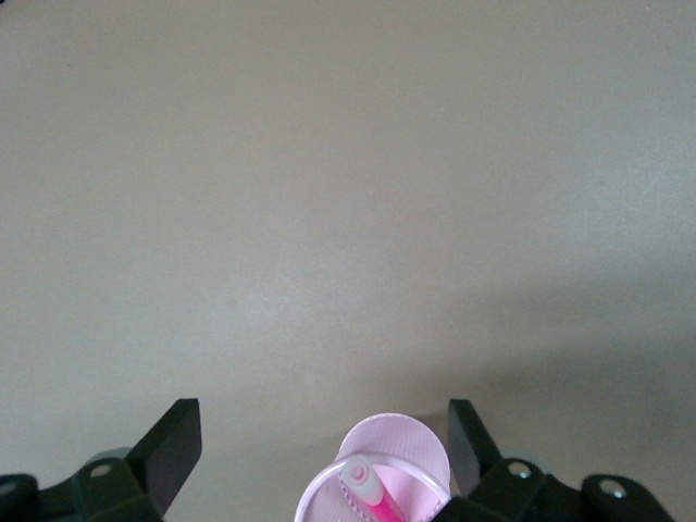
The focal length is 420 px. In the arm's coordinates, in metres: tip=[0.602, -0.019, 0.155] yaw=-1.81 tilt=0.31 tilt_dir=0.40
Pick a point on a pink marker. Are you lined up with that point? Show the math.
Pink marker: at (361, 481)
Going straight down, the gripper lands at: (378, 380)
Offset right in the picture: about 0.006 m (measured in the arm's xy plane; from this camera angle, the point appears left of the landing spot)
Offset up in the picture: about -0.036 m
Picture right, in the arm's axes = (cos(yaw), sin(yaw)) = (cos(-1.81), sin(-1.81)) = (-0.237, -0.972)
Picture up, in the arm's axes = (-sin(yaw), cos(yaw)) = (0.972, -0.237)
Move = offset right * picture right + offset up * picture up = 0.006 * (-0.237, -0.972) + (-0.036) * (0.972, -0.237) = (-0.036, 0.003) m
New position = tip + move = (0.602, -0.019) + (-0.036, 0.003) = (0.566, -0.016) m
Length of the move = sqrt((-0.036)^2 + 0.003^2) = 0.036 m
Lined up (within 0.02 m)? 0.036 >= 0.02, so no
